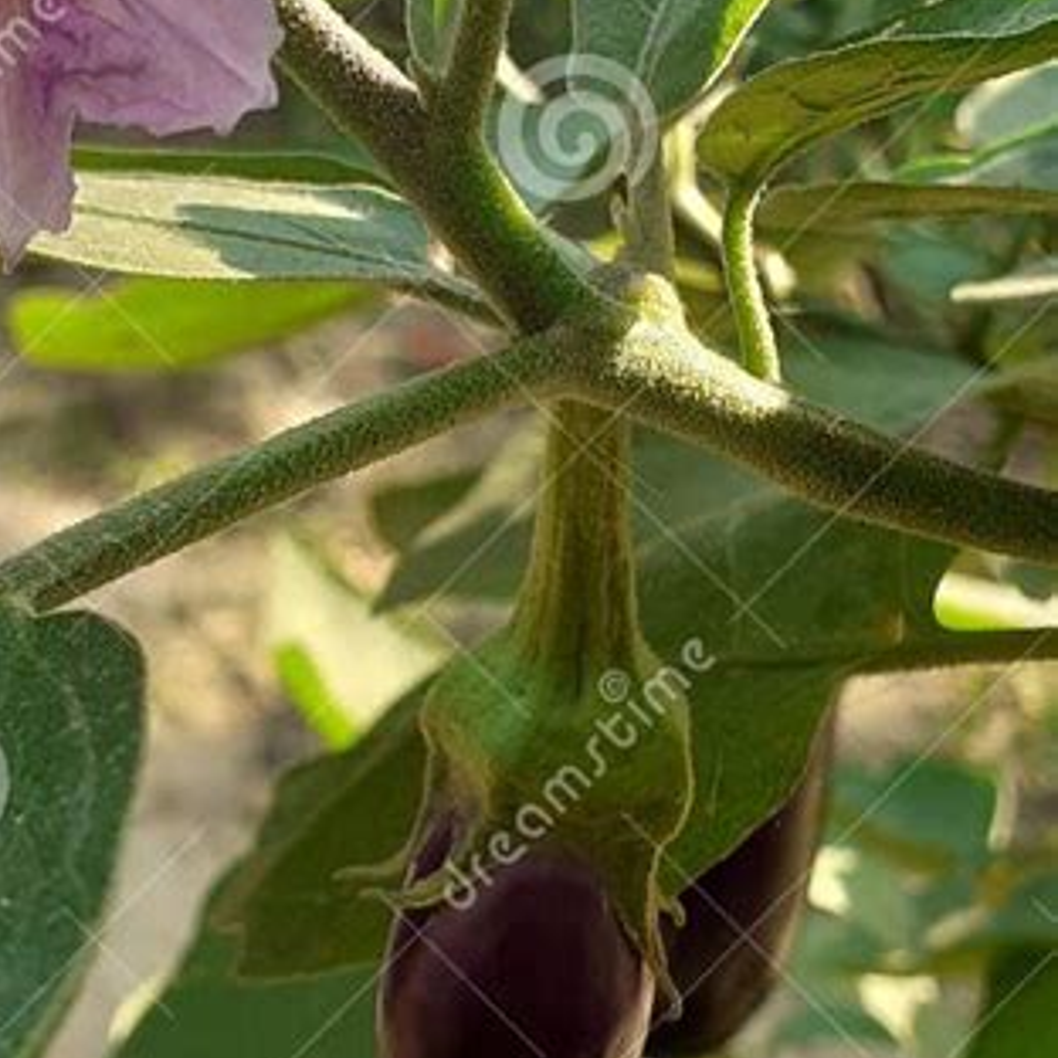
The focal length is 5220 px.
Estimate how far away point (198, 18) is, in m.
0.274
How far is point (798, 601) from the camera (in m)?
0.351
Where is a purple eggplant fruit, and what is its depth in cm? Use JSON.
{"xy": [510, 1008], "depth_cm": 29.3}
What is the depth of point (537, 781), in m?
0.296
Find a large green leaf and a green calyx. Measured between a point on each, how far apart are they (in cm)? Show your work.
Large green leaf: at (103, 228), depth ≈ 30.1 cm
Green calyx: at (567, 696), depth ≈ 29.6 cm
Difference across the image ≈ 3.8 cm
Depth difference = 30.1 − 29.6 = 0.5 cm
Distance = √(difference across the image² + depth difference²) = √(3.8² + 0.5²) = 3.8 cm
